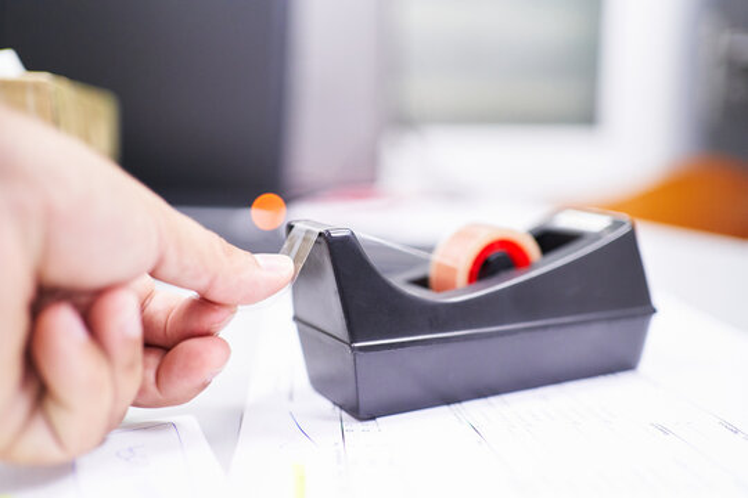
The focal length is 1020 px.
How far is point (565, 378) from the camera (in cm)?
40.7
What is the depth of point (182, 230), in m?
0.333
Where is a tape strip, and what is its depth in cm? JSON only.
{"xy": [301, 242], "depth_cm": 38.1}
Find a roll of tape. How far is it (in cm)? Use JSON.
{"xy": [477, 253], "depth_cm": 41.1}
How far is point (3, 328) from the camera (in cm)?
29.5
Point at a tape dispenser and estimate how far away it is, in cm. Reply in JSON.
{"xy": [467, 311], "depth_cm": 38.3}
